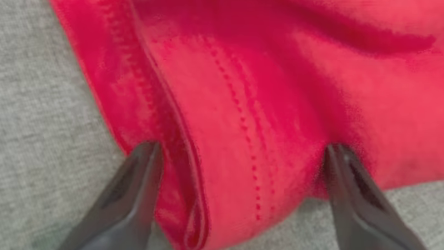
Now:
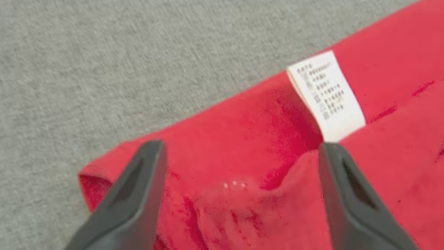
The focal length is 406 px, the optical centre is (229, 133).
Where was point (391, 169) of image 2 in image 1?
out of view
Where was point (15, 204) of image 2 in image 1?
out of view
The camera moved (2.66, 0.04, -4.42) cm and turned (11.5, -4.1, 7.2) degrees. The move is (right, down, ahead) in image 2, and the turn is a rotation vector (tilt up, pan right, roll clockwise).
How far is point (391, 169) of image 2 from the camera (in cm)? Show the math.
Match in image 1: out of view, so can't triangulate
Estimated depth ≈ 15.9 cm
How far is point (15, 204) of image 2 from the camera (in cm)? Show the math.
Match in image 1: out of view, so can't triangulate
Estimated depth ≈ 12.9 cm
